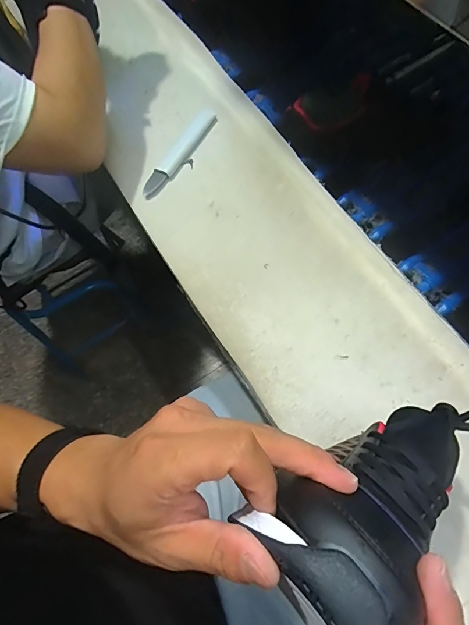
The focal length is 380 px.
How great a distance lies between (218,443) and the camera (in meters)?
0.181

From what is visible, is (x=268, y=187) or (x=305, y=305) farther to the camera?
(x=268, y=187)

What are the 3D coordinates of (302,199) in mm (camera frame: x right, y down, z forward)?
(92, -154, 518)

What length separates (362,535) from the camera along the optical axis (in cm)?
18.5

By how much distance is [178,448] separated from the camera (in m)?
0.181

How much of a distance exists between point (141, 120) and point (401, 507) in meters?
0.597

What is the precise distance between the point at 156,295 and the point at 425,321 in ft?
2.951

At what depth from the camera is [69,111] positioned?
457mm

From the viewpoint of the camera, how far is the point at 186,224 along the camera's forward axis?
51.7cm

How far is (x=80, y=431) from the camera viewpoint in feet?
0.923

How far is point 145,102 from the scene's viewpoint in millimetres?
597

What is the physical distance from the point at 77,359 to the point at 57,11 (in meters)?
0.950

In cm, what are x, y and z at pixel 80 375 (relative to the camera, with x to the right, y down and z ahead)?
(-49.3, 20.2, 122.1)

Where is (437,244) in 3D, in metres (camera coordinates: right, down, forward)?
(0.295, -0.098, 0.552)

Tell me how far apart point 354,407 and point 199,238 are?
0.286 m

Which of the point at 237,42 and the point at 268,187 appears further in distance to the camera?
the point at 237,42

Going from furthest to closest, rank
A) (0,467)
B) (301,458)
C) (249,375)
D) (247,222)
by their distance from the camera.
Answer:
(247,222) > (249,375) > (0,467) > (301,458)

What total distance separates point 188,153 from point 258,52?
0.313m

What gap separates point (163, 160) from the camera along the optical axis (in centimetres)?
55.0

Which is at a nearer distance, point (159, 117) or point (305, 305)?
point (305, 305)

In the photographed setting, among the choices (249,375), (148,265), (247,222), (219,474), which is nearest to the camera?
(219,474)

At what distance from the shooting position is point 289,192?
1.721 ft

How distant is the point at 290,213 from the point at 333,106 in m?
0.195
